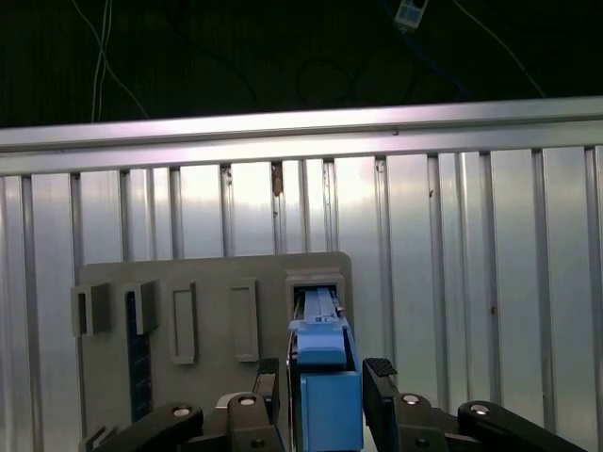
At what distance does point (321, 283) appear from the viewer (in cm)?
25.2

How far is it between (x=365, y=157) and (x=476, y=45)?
1006 mm

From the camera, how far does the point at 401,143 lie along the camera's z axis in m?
0.287

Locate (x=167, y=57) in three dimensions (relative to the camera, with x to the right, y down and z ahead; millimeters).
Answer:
(-379, -496, 1067)

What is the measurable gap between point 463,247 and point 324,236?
0.108m

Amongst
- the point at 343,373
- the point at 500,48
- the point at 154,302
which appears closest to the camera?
the point at 343,373

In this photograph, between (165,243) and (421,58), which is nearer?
(165,243)

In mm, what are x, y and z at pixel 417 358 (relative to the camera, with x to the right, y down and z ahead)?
(91, 99, 287)

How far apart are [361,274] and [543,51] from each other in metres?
1.139

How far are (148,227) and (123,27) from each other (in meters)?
1.052

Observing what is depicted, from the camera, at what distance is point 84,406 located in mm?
292

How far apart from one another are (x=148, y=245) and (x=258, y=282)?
0.093m

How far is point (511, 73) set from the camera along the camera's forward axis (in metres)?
1.054

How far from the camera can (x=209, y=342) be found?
0.281 metres

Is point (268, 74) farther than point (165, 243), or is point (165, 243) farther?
point (268, 74)

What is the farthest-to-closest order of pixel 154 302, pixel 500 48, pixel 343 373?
pixel 500 48 > pixel 154 302 > pixel 343 373

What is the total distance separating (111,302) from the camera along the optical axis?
0.283 m

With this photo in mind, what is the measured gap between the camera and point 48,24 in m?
1.085

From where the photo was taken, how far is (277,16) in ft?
3.481

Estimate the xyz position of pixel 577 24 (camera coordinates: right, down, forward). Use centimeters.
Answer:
(78.8, -58.5, 105.1)

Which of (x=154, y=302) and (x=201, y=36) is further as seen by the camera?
(x=201, y=36)

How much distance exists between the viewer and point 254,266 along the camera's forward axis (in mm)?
280

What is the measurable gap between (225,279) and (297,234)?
64 mm
